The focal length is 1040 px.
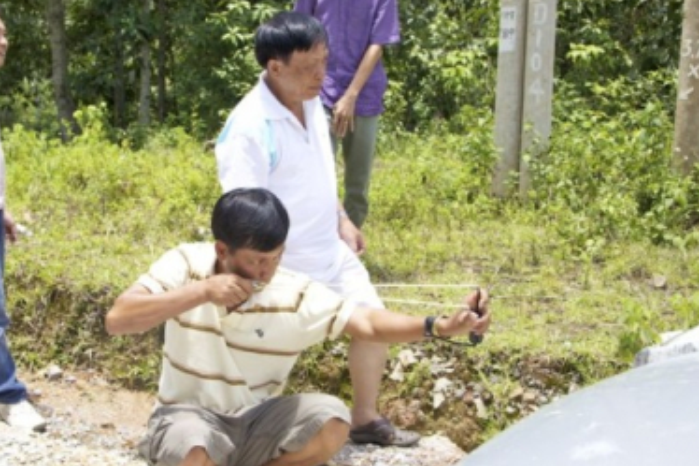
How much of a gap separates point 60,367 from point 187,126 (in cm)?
620

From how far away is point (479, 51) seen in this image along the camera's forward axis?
10054mm

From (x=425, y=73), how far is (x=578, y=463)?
8.87 meters

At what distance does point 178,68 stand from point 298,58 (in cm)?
810

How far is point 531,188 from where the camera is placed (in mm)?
6918

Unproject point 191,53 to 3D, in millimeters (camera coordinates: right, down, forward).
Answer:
(-1715, -1955, 11157)

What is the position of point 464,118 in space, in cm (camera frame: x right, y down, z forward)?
(97, -98, 909)

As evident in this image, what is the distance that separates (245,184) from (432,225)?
3.15 meters

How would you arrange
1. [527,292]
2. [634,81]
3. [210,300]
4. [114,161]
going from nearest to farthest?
[210,300]
[527,292]
[114,161]
[634,81]

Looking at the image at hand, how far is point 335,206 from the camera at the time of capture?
3934mm

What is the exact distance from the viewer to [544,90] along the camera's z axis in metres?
6.98

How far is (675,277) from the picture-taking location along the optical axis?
18.2 feet

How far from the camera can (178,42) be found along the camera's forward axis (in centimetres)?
1127

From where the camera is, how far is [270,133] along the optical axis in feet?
12.0

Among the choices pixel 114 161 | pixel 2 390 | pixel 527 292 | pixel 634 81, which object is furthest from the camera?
pixel 634 81

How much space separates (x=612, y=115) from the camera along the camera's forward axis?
30.6ft

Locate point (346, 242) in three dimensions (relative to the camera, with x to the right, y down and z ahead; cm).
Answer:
(-1, 4, 413)

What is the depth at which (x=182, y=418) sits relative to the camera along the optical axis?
319 centimetres

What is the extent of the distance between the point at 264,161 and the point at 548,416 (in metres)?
1.74

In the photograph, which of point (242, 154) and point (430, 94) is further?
point (430, 94)

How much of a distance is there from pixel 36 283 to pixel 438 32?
596cm

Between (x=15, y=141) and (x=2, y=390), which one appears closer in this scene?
(x=2, y=390)

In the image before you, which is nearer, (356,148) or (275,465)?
(275,465)
